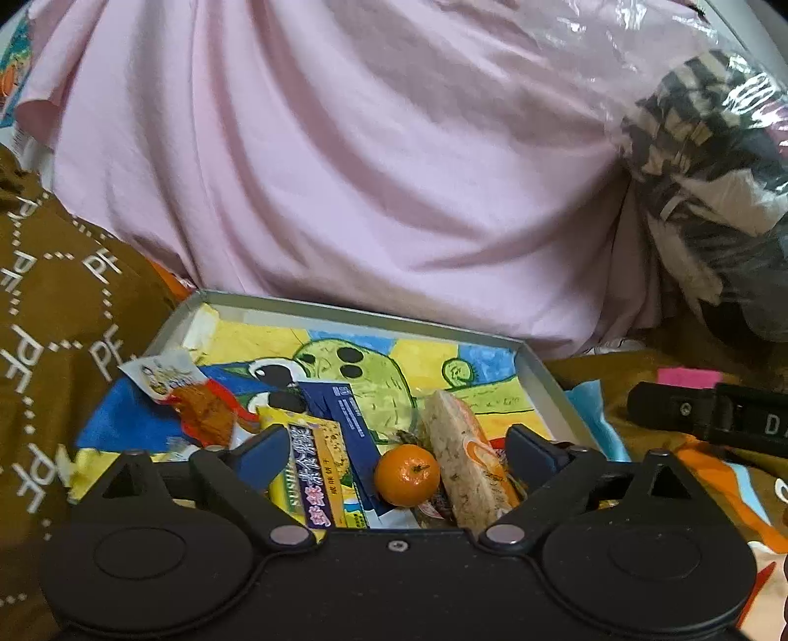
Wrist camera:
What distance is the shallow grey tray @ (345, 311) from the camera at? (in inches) 14.2 inches
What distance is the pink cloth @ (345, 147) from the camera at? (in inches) 13.7 inches
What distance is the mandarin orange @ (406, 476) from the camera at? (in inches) 7.7 inches
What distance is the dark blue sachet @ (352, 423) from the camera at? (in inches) 10.3 inches
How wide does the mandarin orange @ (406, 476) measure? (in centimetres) 3.8 centimetres
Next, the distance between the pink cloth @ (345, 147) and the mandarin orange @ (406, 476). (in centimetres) 32.2 centimetres
